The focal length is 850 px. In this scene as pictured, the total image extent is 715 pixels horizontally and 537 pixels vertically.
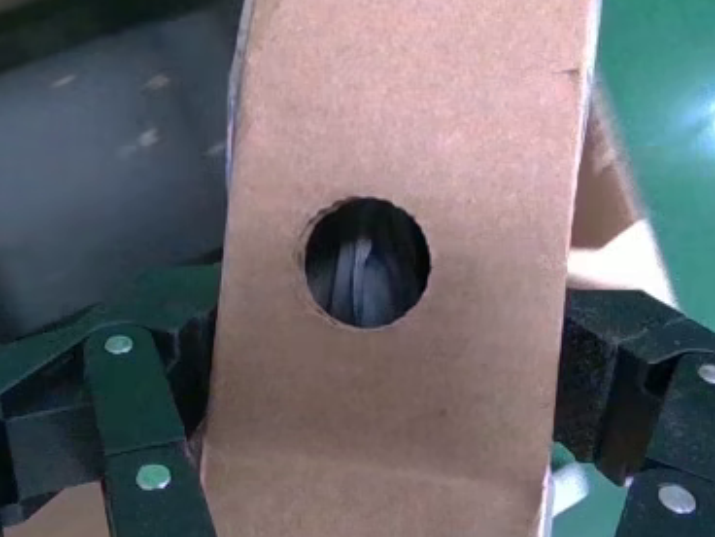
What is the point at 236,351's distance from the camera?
12.4 cm

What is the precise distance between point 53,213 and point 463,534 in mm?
500

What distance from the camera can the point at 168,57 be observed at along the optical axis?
570 millimetres

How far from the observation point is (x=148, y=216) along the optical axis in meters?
0.589

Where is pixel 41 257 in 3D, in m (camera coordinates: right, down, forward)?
(-0.215, -0.007, 0.566)

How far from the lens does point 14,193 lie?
1.817 ft

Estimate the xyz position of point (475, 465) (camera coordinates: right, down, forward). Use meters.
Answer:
(0.016, 0.028, 0.123)

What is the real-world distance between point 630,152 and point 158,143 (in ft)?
1.146

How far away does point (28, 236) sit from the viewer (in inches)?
22.08

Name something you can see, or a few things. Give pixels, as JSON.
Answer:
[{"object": "box", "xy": [416, 92]}]

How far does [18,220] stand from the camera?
55.7cm

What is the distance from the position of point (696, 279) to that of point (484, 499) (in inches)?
23.83

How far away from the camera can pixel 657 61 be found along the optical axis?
25.22 inches

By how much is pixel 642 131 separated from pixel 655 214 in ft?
0.213

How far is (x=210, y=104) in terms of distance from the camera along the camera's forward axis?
578 millimetres
